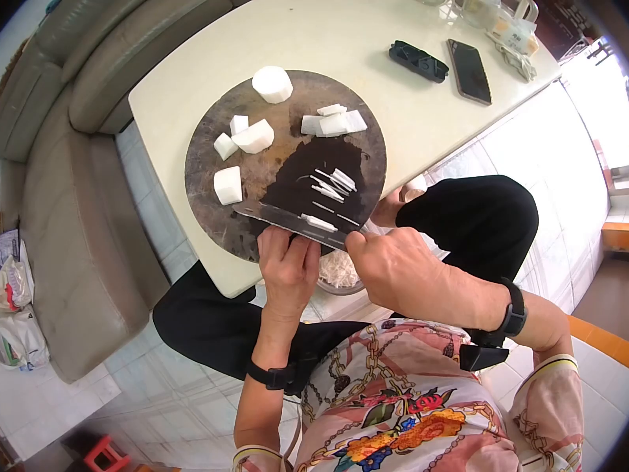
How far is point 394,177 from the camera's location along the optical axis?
1.179 feet

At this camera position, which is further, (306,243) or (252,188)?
(252,188)

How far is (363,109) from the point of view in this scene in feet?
1.042

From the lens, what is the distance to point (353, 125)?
313mm

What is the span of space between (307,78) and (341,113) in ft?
0.296

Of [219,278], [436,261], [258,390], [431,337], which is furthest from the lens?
[219,278]

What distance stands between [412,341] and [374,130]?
316 millimetres

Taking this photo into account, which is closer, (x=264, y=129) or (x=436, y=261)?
(x=436, y=261)

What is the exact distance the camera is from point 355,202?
322mm

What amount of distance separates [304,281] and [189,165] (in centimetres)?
26.0

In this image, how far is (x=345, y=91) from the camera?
31.8 centimetres

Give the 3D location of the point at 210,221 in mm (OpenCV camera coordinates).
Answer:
(-156, -23, 341)

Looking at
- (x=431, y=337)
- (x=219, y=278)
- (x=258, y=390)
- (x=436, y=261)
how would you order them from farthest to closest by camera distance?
(x=219, y=278) > (x=431, y=337) > (x=258, y=390) > (x=436, y=261)

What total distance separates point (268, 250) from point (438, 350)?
29.5 cm

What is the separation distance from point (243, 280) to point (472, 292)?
0.327 metres

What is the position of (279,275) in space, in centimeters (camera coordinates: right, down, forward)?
(-4.0, 4.5, 27.1)

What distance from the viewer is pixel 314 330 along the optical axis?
0.454 meters

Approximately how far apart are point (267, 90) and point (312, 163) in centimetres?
12.9

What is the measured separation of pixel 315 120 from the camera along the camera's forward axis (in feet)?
1.053

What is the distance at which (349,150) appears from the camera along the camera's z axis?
321 millimetres

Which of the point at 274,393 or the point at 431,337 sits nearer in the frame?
the point at 274,393

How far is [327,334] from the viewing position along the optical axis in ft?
1.445

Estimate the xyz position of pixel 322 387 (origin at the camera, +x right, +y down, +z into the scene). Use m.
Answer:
(0.016, 0.244, 0.335)
